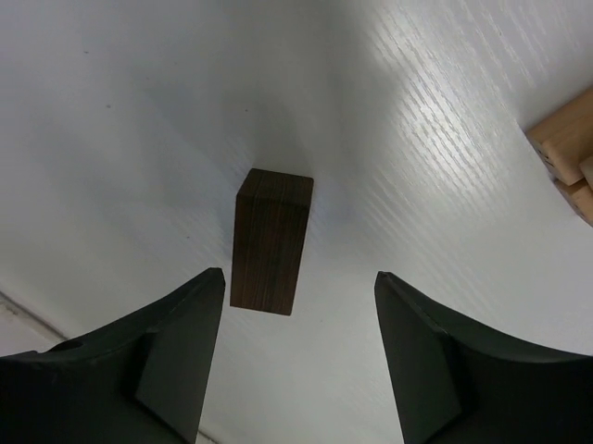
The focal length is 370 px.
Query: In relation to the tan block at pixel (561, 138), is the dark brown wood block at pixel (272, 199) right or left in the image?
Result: left
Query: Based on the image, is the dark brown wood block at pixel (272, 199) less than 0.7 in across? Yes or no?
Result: no
